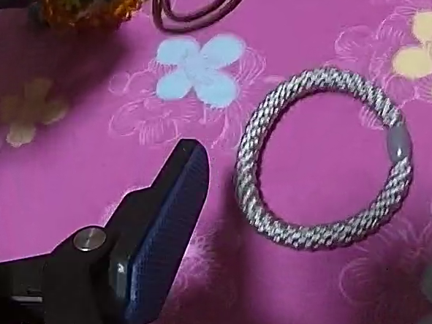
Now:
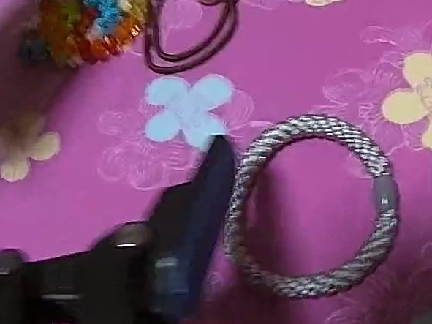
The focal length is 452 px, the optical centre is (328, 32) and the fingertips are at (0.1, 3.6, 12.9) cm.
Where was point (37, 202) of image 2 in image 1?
[44, 164]
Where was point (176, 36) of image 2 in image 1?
out of view
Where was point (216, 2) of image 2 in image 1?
out of view
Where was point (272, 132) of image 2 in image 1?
[285, 85]
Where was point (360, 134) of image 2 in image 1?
[372, 88]
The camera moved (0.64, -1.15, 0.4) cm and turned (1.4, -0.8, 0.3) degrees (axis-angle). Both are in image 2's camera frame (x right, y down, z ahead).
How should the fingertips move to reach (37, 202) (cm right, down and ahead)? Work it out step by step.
Same point in image 1: (44, 164)
Lens distortion: too large to triangulate
Estimated depth ≈ 14.7 cm
Right of the camera ≈ -11.9 cm
Down from the camera ≈ 6.9 cm
From the fingertips = (right, down, depth) - fingertips = (-11.9, 6.9, 14.7) - (0.1, 3.6, 12.9) = (-12.0, 3.3, 1.8) cm
If I closed now, would that point be between the fingertips? no
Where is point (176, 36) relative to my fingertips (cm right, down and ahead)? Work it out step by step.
Same point in image 1: out of view, so can't triangulate
Estimated depth ≈ 19.2 cm
Right of the camera ≈ -6.7 cm
Down from the camera ≈ 0.2 cm
From the fingertips = (right, down, depth) - fingertips = (-6.7, 0.2, 19.2) - (0.1, 3.6, 12.9) = (-6.8, -3.4, 6.3) cm
If I closed now, would that point be between the fingertips? no
